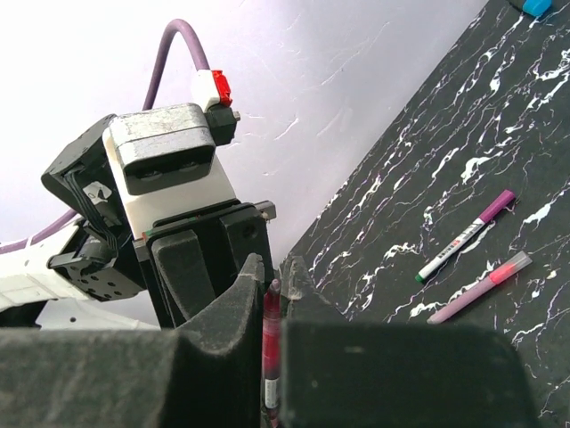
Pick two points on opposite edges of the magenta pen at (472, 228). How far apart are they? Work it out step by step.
True size ≈ 13.9 cm
Edge pixels: (418, 280), (511, 192)
Size in pixels = sqrt((511 - 418)^2 + (280 - 192)^2) = 128 px
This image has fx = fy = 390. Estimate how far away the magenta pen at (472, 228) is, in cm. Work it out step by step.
Distance from the camera = focal length * true size / size in pixels = 390 * 13.9 / 128 = 42.4 cm
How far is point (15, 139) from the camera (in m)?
0.64
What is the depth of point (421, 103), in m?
0.66
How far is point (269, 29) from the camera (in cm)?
64.9
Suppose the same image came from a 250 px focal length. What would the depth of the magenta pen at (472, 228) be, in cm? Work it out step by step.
Distance from the camera = focal length * true size / size in pixels = 250 * 13.9 / 128 = 27.1 cm
